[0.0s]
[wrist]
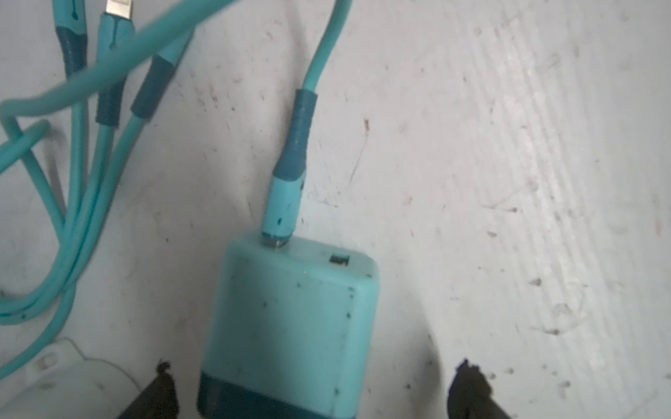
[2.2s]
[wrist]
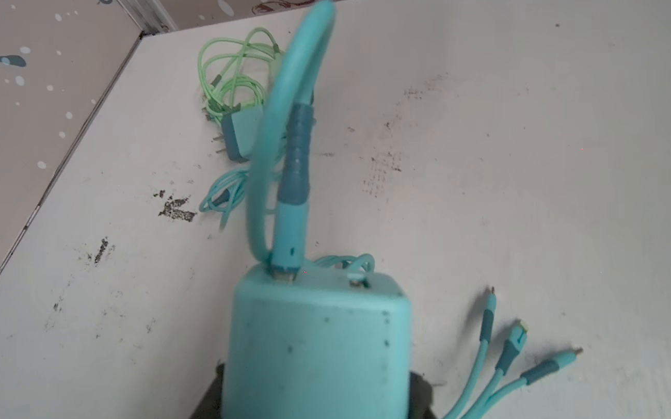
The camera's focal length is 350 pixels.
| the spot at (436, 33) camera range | 13.8 in |
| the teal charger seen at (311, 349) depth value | 2.9 in |
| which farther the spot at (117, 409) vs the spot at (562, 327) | the spot at (117, 409) |
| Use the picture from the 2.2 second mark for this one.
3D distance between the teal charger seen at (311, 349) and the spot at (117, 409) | 11.0 in |
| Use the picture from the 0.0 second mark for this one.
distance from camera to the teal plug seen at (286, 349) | 3.4 in |
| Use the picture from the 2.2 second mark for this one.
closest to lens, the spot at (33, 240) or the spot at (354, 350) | the spot at (354, 350) |
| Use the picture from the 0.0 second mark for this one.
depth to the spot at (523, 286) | 4.1 in |
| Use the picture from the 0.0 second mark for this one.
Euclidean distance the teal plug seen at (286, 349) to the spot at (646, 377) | 3.8 in |
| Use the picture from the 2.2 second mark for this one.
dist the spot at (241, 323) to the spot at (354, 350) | 1.0 in |
